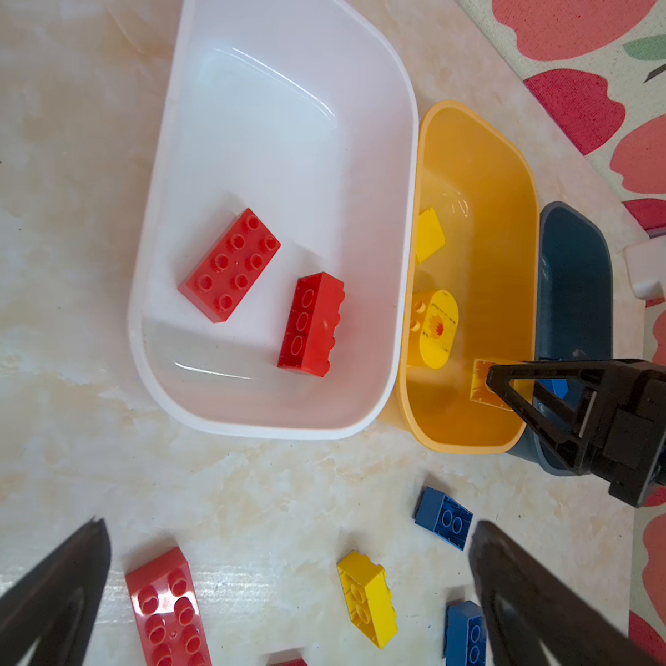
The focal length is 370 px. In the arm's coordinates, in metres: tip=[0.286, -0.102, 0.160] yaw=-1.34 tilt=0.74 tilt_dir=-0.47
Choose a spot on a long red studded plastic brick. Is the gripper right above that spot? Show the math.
Long red studded plastic brick: pixel (216, 285)
Where the gripper would land: (155, 436)
Error right in the image ≈ 0.028 m
Error up in the image ≈ 0.084 m
Image right, in the arm's axes = (cos(yaw), sin(yaw)) = (cos(-1.34), sin(-1.34)) = (0.229, -0.973)
Image up, in the arm's axes = (-sin(yaw), cos(yaw)) = (0.973, 0.229)
Move = error right * image right + error up * image up = 0.028 * (0.229, -0.973) + 0.084 * (0.973, 0.229) = (0.088, -0.008) m
Goal = tip + move = (0.286, -0.102) + (0.088, -0.008) = (0.374, -0.110) m
Distance to move = sqrt(0.088^2 + (-0.008)^2) = 0.088 m
Lined up (within 0.02 m)? 0.088 >= 0.02, so no
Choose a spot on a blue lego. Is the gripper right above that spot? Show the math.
Blue lego: pixel (442, 516)
Where the gripper would land: (155, 436)
Error right in the image ≈ 0.236 m
Error up in the image ≈ -0.084 m
Image right, in the arm's axes = (cos(yaw), sin(yaw)) = (cos(-1.34), sin(-1.34)) = (0.229, -0.973)
Image up, in the arm's axes = (-sin(yaw), cos(yaw)) = (0.973, 0.229)
Move = error right * image right + error up * image up = 0.236 * (0.229, -0.973) + (-0.084) * (0.973, 0.229) = (-0.028, -0.249) m
Goal = tip + move = (0.286, -0.102) + (-0.028, -0.249) = (0.258, -0.351) m
Distance to move = sqrt((-0.028)^2 + (-0.249)^2) = 0.251 m
Lined up (within 0.02 m)? 0.251 >= 0.02, so no
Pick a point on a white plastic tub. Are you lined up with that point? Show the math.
White plastic tub: pixel (291, 128)
Where the gripper would land: (155, 436)
Error right in the image ≈ 0.090 m
Error up in the image ≈ 0.203 m
Image right, in the arm's axes = (cos(yaw), sin(yaw)) = (cos(-1.34), sin(-1.34)) = (0.229, -0.973)
Image up, in the arm's axes = (-sin(yaw), cos(yaw)) = (0.973, 0.229)
Move = error right * image right + error up * image up = 0.090 * (0.229, -0.973) + 0.203 * (0.973, 0.229) = (0.218, -0.041) m
Goal = tip + move = (0.286, -0.102) + (0.218, -0.041) = (0.504, -0.143) m
Distance to move = sqrt(0.218^2 + (-0.041)^2) = 0.222 m
Lined up (within 0.02 m)? 0.222 >= 0.02, so no
